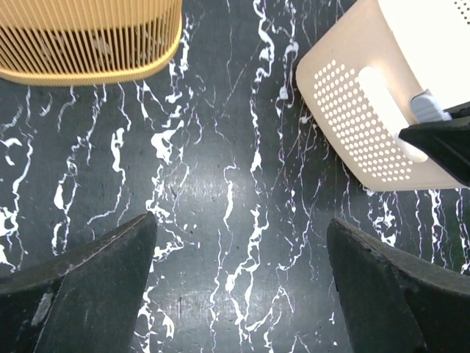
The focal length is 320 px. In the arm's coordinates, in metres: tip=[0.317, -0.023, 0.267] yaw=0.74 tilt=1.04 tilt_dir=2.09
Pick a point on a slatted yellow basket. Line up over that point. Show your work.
Slatted yellow basket: pixel (42, 42)
Spot straight below the gripper: (171, 219)
Error right in the picture ≈ -0.134 m
Error up in the picture ≈ 0.167 m
Picture right, in the arm's axes = (cos(yaw), sin(yaw)) = (cos(0.74), sin(0.74)) = (0.738, 0.674)
Picture up, in the arm's axes = (-sin(yaw), cos(yaw)) = (-0.674, 0.738)
Move = error right × picture right + error up × picture up = -0.134 × (0.738, 0.674) + 0.167 × (-0.674, 0.738) = (-0.211, 0.033) m
Target = tip + move = (0.317, -0.023) + (-0.211, 0.033) = (0.106, 0.010) m
Distance to move = √((-0.211)² + 0.033²) = 0.214 m
Lined up already (within 0.02 m)? 0.214 ≥ 0.02, so no
